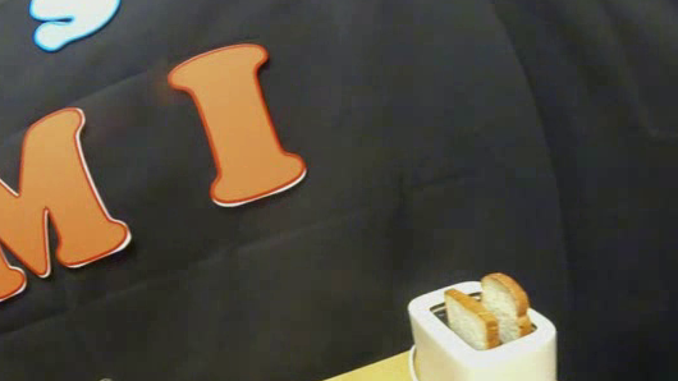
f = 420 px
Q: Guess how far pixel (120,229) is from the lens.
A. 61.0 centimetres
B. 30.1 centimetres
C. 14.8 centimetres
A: A.
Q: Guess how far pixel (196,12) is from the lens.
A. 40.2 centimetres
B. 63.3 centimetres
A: B.
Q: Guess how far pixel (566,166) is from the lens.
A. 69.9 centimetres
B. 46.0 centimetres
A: A.
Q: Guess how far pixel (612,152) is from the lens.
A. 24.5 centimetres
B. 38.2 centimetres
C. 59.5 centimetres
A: C.
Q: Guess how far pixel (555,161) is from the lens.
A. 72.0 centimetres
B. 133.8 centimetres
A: A.
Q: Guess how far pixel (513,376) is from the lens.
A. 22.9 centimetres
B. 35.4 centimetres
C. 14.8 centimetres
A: B.
